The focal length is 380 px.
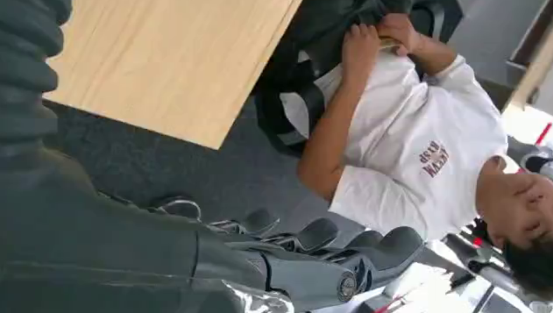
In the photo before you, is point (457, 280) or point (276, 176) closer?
point (276, 176)

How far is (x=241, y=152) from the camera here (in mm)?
1912

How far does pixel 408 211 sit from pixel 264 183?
4.582 feet

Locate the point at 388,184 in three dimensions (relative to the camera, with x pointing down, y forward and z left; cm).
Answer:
(6.5, 86.3, -26.1)

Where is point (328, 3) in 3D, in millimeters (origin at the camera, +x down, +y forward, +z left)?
(-369, 901, -126)

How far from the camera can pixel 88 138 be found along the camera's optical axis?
1.32 m

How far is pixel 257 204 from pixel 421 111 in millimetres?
1478

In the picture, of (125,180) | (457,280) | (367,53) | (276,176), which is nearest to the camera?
(367,53)

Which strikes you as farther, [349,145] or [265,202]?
[265,202]

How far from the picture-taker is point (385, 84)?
0.89 meters

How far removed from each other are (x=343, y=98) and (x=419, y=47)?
0.33 m

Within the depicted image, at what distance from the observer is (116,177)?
1474 mm

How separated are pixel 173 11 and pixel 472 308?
583.0cm

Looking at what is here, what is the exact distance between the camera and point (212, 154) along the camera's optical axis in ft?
5.82

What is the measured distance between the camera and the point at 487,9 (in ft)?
8.85

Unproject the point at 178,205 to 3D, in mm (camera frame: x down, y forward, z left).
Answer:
(221, 1760, 438)

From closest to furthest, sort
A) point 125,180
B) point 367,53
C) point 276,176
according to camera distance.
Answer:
1. point 367,53
2. point 125,180
3. point 276,176

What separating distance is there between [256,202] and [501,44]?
208.2cm

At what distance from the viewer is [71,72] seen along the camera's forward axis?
43.2 centimetres

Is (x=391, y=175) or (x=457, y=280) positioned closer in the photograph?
(x=391, y=175)

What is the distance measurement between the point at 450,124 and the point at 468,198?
18.7 cm

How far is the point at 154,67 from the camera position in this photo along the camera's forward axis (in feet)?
1.62

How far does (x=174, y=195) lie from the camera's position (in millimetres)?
1743
